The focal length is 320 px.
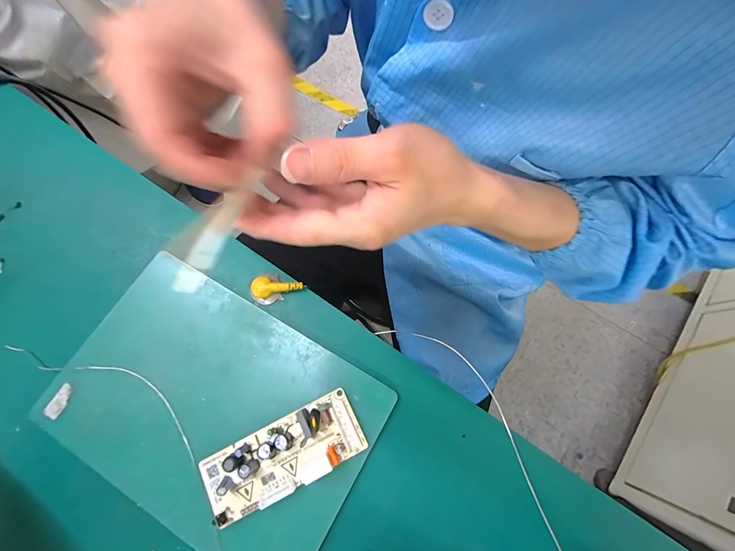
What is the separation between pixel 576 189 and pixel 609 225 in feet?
0.115

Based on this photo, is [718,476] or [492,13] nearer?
[492,13]

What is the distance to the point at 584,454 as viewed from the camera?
86.8cm

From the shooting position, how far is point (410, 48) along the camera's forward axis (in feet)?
0.826

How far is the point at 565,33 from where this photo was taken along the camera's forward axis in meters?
0.183

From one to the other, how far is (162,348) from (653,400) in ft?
3.481

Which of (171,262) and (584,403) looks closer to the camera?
(171,262)

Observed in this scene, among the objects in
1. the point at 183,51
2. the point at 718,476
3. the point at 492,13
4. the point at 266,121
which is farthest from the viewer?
the point at 718,476

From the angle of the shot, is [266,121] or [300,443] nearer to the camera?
[266,121]

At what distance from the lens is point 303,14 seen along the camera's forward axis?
258 mm

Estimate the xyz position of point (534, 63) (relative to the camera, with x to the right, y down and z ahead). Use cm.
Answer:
(10.5, -13.3, 20.3)

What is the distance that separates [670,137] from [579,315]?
0.968 m

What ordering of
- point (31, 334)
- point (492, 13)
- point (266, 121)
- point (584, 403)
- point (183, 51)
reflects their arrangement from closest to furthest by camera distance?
1. point (183, 51)
2. point (266, 121)
3. point (492, 13)
4. point (31, 334)
5. point (584, 403)

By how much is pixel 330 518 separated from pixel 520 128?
29.7 centimetres

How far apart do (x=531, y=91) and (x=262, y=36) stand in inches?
6.83

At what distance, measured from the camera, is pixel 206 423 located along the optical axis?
0.223m

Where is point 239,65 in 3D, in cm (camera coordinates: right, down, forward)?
(-6.0, -9.8, 15.2)

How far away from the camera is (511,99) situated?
23.4cm

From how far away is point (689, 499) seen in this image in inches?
23.67

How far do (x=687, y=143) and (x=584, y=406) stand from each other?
976mm

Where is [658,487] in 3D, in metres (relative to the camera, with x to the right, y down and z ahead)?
(0.591, 0.433, 0.660)

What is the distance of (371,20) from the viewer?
0.322 m

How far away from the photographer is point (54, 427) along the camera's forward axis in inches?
8.95
